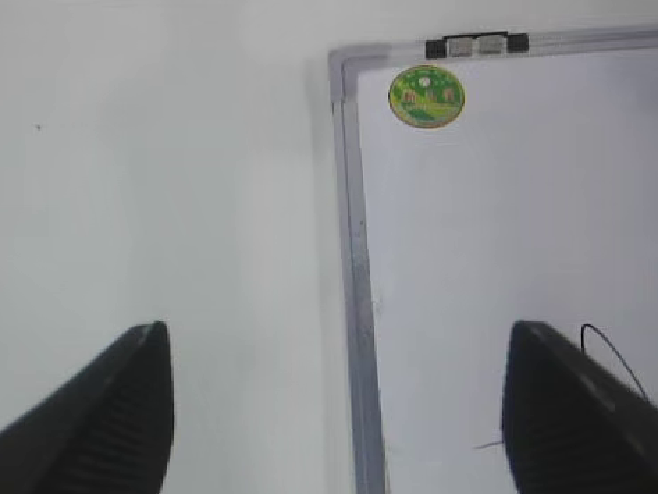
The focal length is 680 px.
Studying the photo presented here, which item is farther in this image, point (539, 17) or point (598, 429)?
point (539, 17)

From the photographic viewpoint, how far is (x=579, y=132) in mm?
466

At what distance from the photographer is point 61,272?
0.45 metres

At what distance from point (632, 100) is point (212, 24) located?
0.32 m

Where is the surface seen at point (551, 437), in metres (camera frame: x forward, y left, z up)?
(0.101, -0.032, -0.027)

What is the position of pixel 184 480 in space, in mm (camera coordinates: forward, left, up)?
(400, 82, -131)

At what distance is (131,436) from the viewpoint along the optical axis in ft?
0.33

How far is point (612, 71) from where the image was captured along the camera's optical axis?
48.3cm

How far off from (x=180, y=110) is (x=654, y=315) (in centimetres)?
34.4

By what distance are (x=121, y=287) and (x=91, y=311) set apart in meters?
0.02

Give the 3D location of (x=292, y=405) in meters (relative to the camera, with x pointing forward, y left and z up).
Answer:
(0.412, 0.021, -0.093)

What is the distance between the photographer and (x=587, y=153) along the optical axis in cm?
45.9

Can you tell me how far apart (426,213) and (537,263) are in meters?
0.08

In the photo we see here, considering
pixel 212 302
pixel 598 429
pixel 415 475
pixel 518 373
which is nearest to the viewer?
pixel 598 429

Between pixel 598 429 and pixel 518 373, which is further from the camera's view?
pixel 518 373

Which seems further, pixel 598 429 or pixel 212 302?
pixel 212 302

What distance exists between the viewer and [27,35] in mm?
535

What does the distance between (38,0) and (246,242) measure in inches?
11.28

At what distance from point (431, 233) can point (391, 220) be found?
0.03m

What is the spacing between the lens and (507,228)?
0.44 meters

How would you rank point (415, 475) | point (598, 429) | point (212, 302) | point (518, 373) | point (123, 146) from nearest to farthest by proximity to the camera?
point (598, 429) → point (518, 373) → point (415, 475) → point (212, 302) → point (123, 146)

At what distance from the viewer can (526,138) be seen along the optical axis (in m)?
0.47

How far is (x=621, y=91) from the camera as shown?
0.48 meters
